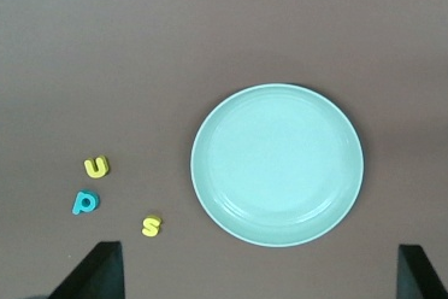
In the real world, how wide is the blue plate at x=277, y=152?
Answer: 0.197 m
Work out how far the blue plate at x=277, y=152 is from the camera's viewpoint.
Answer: 0.552 m
